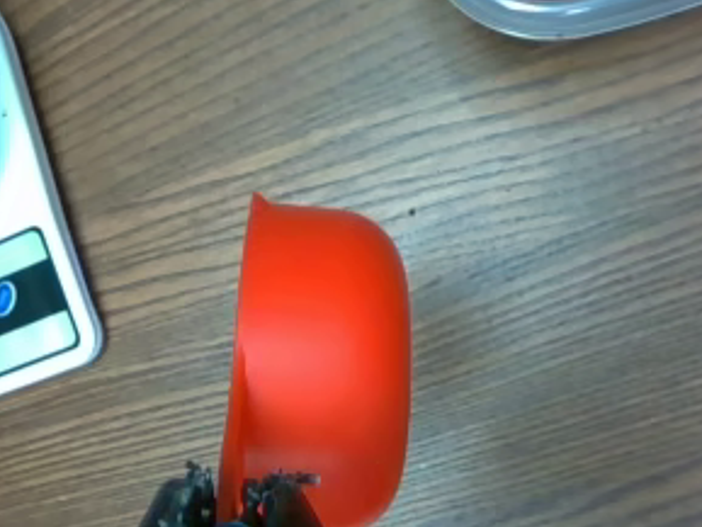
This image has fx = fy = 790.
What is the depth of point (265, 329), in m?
0.126
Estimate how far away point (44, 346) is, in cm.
34.2
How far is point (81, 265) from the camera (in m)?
0.358
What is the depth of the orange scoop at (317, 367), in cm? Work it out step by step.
Physical span ≈ 3.0 cm
Endpoints: (233, 358), (410, 378)
Span in the image = √((410 − 233)² + (378 − 358)²) = 178 px
Depth = focal length × physical span / span in the image = 790 × 3.0 / 178 = 13.3 cm
